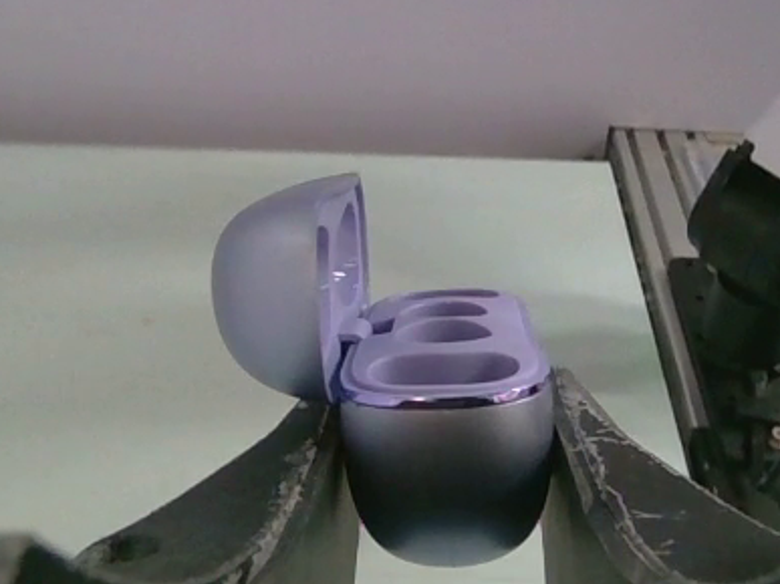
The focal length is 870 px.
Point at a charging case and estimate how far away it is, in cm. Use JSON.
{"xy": [428, 363], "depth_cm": 11.1}
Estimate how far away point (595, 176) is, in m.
0.777
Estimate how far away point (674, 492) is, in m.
0.090
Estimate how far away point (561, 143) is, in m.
0.850
